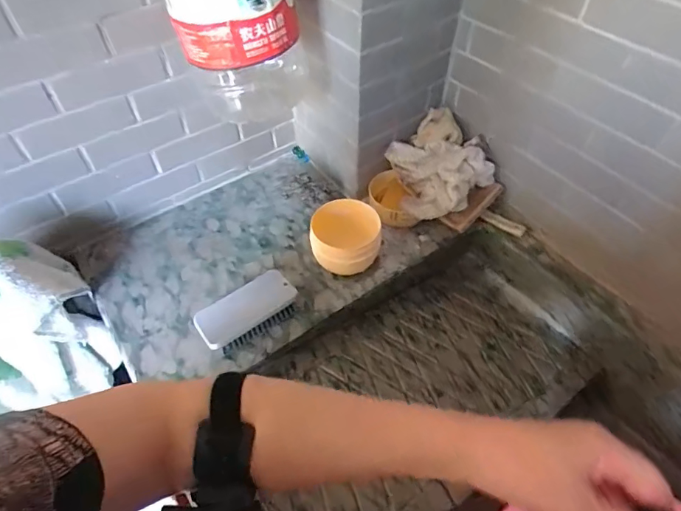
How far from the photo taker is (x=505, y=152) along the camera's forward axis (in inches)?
28.88

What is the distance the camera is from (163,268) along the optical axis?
2.308 feet

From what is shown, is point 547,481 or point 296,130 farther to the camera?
point 296,130

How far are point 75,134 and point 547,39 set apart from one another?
2.074 feet

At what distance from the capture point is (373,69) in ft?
2.108

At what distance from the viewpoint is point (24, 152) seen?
23.11 inches

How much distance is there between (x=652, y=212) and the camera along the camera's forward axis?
1.933 ft

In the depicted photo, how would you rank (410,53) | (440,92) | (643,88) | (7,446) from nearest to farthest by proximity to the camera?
(7,446) → (643,88) → (410,53) → (440,92)

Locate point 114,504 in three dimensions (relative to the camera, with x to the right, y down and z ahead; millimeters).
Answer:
(-143, 158, 288)

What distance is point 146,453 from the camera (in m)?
0.291

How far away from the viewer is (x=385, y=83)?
2.252ft

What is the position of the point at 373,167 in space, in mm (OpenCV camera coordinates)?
(56, -149, 773)

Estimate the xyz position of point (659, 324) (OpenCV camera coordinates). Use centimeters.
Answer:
(47.1, 10.2, 67.4)

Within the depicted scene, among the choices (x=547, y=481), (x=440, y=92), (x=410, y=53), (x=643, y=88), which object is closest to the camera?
(x=547, y=481)

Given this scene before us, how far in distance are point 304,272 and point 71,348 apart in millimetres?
349

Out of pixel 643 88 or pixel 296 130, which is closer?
pixel 643 88

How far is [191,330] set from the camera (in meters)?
0.621

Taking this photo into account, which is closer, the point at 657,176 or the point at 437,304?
the point at 657,176

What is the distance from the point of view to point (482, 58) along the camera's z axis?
0.669 metres

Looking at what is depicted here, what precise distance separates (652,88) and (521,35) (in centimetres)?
17.1

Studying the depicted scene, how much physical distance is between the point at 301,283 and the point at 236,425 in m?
0.400

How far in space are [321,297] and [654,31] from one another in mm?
506

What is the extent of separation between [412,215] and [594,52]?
32.0 cm
